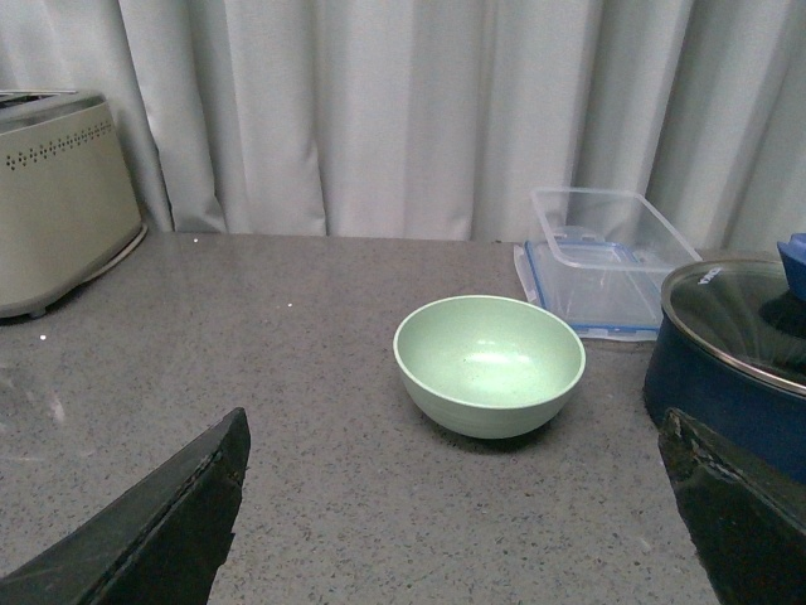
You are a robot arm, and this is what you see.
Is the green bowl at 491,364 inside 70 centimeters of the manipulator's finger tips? Yes.
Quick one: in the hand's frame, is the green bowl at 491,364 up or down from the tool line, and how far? 17.9 centimeters down.
